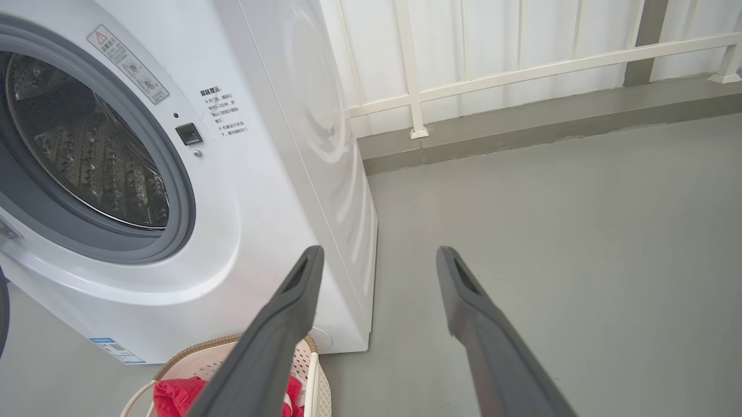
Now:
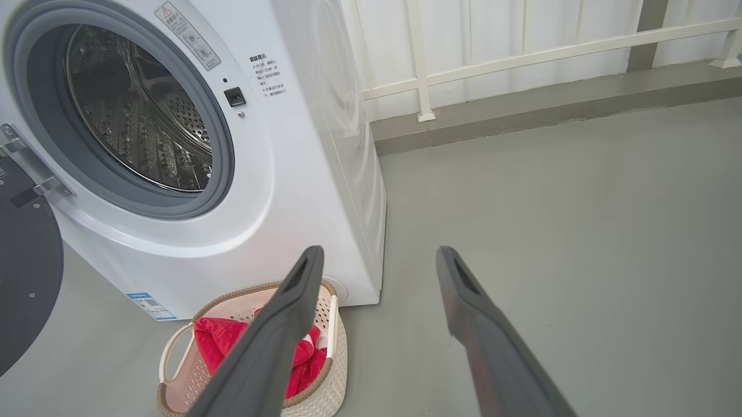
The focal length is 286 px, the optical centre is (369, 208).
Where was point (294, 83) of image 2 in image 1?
[256, 120]
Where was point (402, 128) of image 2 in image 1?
[394, 145]
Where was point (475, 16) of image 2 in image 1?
[468, 30]
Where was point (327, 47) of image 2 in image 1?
[303, 71]
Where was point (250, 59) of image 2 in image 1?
[201, 93]
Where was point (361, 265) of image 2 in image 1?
[345, 314]
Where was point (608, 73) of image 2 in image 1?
[605, 87]
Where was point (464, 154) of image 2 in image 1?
[459, 173]
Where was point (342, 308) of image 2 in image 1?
[325, 357]
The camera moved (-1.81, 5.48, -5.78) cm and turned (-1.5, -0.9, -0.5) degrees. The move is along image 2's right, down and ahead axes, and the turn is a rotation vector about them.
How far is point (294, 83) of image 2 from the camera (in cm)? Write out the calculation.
In image 1: (256, 120)
Lens distortion: small
Corrected for the turn = (256, 120) rotated by (1.5, 0.9, 0.5) degrees = (261, 111)
Disparity in x = 261 - 294 = -33 px
Pixels from centre = 261 - 369 = -108 px
Depth = (focal length * move right - pixels from centre * move ahead) / disparity = (286 * (-1.81) - (-108) * (-5.78)) / (-33) = (-517.66 - 624.24) / (-33) = -1141.9 / (-33) = 34.6 cm
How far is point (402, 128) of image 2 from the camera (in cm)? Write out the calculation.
In image 1: (394, 145)
Lens distortion: small
Corrected for the turn = (394, 145) rotated by (1.5, 0.9, 0.5) degrees = (399, 137)
Disparity in y = 137 - 128 = 9 px, too small to triangulate
Depth by eye: about 119.4 cm
